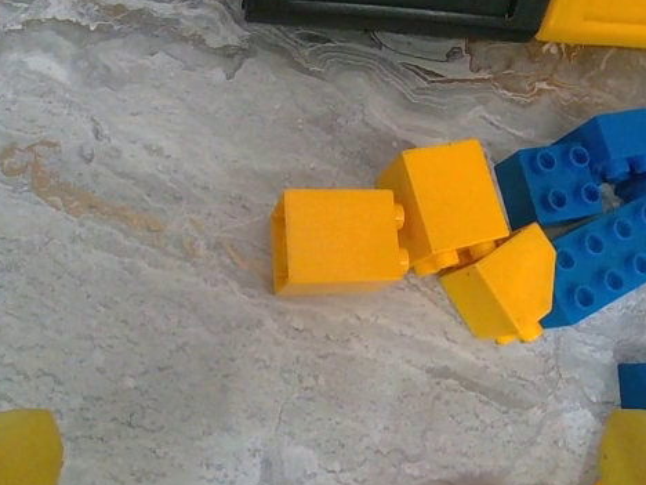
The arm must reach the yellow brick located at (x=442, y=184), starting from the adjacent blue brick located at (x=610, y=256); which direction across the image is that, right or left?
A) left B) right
A)
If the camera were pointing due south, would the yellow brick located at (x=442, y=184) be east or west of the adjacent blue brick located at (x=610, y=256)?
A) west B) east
B)
